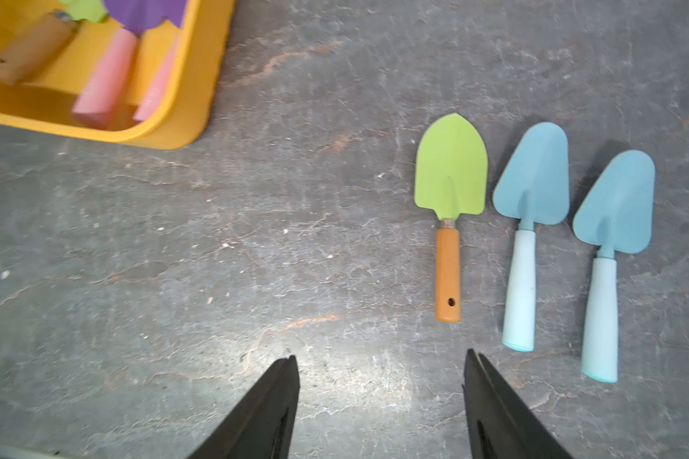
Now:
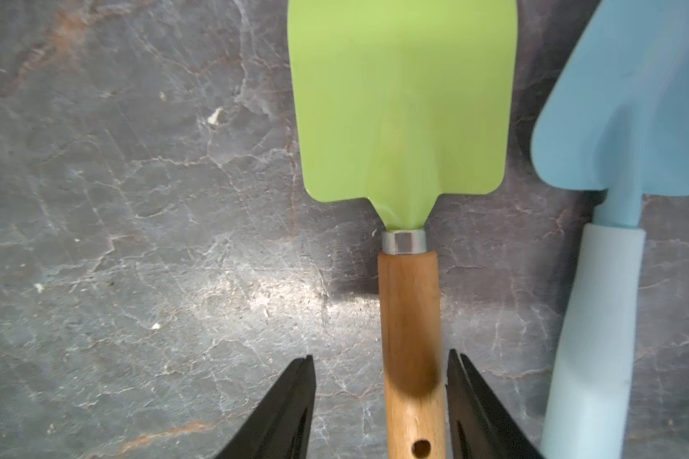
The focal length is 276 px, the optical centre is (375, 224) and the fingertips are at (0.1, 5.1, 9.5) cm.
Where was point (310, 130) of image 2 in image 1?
[418, 182]
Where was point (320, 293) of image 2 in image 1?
[407, 249]
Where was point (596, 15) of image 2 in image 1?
[510, 161]
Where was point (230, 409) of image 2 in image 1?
[351, 307]
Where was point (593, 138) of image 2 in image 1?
[514, 199]
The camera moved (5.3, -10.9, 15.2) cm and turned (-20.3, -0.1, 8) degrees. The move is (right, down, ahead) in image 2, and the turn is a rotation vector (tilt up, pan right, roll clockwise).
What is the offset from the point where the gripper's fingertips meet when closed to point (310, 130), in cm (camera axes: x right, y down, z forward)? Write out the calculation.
Same point in image 1: (418, 182)
Lens distortion: small
Without the rotation = (418, 182) rotated by (20.3, 0.1, -8) degrees = (410, 65)
Shift in x = 410 − 310 = 100 px
Pixels from centre = 410 − 375 = 35 px
Depth = (focal length × move right − pixels from centre × move ahead) / shift = (276 × 5.3 − 35 × 15.2) / 100 = (1462.8 − 532) / 100 = 930.8 / 100 = 9.3 cm
Right of the camera ≈ -2.2 cm
Down from the camera ≈ -3.0 cm
From the fingertips = (right, down, depth) − fingertips = (-2.2, -3.0, 9.3) − (0.1, 5.1, 9.5) = (-2.3, -8.1, -0.2) cm
Would the fingertips close on that exact spot? no
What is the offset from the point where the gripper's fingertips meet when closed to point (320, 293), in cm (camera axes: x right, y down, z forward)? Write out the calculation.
Same point in image 1: (407, 249)
Lens distortion: small
Without the rotation = (407, 249) rotated by (20.3, 0.1, -8) degrees = (405, 145)
Shift in y = 145 − 293 = -148 px
Pixels from centre = 145 − 224 = -79 px
Depth = (focal length × move down − pixels from centre × move ahead) / shift = (276 × (-10.9) − (-79) × 15.2) / (-148) = (-3008.4 − (-1200.8)) / (-148) = -1807.6 / (-148) = 12.2 cm
Right of the camera ≈ -2.4 cm
Down from the camera ≈ 2.8 cm
From the fingertips = (right, down, depth) − fingertips = (-2.4, 2.8, 12.2) − (0.1, 5.1, 9.5) = (-2.5, -2.3, 2.7) cm
Would the fingertips close on that exact spot? no
